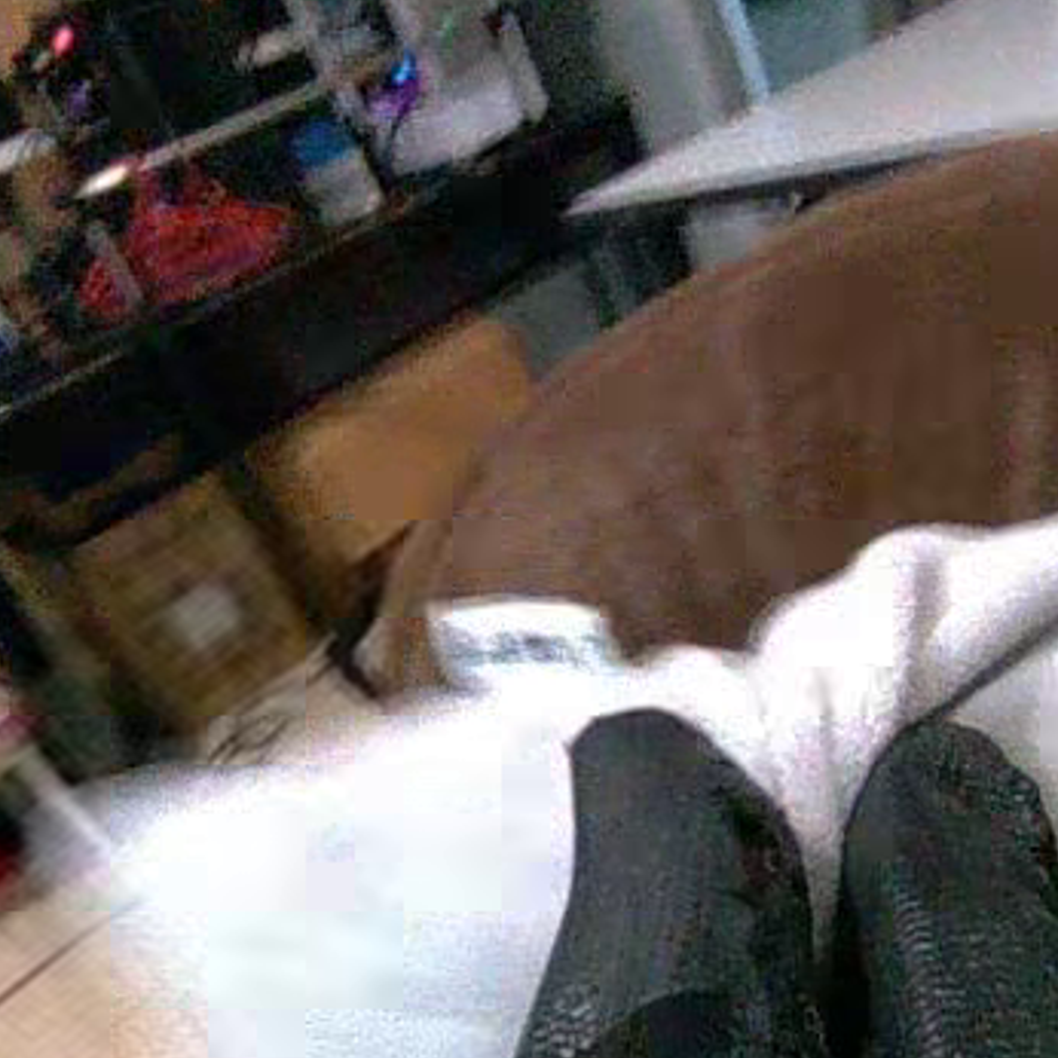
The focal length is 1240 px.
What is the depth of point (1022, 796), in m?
0.08
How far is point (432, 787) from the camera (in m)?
0.11
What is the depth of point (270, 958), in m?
0.11
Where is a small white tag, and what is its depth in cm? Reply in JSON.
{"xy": [490, 643], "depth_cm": 12.4}
